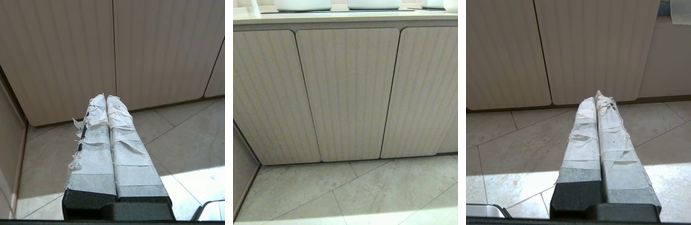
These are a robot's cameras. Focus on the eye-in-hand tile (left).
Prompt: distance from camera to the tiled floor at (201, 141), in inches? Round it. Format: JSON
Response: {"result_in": 36}

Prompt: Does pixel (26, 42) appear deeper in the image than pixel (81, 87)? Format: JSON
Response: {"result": false}

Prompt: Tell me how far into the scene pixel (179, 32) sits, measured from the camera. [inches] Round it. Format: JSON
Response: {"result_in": 30}

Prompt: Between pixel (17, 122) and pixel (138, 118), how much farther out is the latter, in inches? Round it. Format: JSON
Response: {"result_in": 5}

